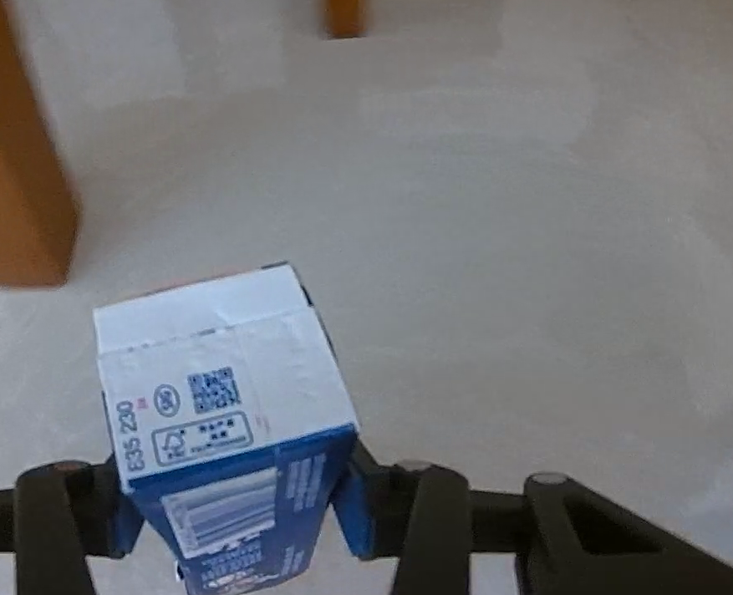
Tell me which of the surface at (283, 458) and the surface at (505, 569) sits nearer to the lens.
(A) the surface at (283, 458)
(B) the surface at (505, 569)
(A) the surface at (283, 458)

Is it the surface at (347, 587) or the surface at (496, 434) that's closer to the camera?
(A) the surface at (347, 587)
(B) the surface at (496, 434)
(A) the surface at (347, 587)

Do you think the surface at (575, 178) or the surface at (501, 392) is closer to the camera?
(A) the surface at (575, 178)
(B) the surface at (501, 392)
(B) the surface at (501, 392)

